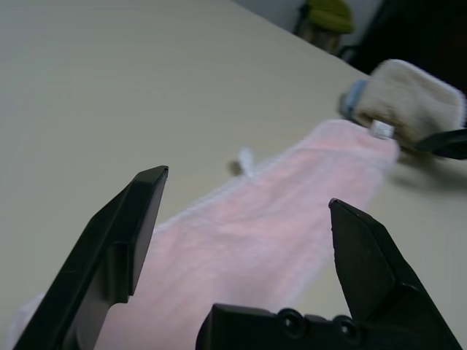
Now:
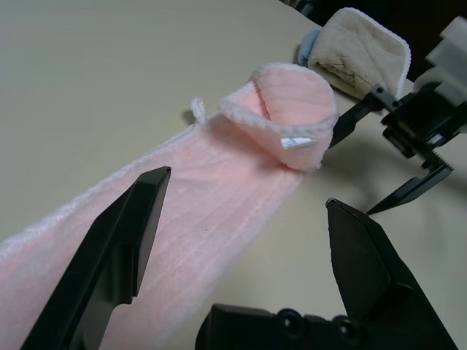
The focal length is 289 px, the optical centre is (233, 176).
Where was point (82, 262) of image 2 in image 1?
on the gripper
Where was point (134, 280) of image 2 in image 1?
on the gripper
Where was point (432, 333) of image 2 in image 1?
on the gripper
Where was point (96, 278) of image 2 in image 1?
on the gripper
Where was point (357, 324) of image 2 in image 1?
on the gripper
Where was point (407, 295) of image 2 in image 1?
on the gripper
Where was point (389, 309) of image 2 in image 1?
on the gripper
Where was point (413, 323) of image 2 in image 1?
on the gripper
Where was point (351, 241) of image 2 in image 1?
on the gripper
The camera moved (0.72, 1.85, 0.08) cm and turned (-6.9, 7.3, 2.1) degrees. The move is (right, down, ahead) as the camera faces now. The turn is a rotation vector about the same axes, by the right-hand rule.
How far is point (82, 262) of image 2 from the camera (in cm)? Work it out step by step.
In image 1: it moves with the camera, so can't triangulate
Depth by eye ≈ 7.0 cm
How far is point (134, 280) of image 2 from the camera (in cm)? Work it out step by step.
In image 1: it moves with the camera, so can't triangulate
Depth by eye ≈ 8.3 cm
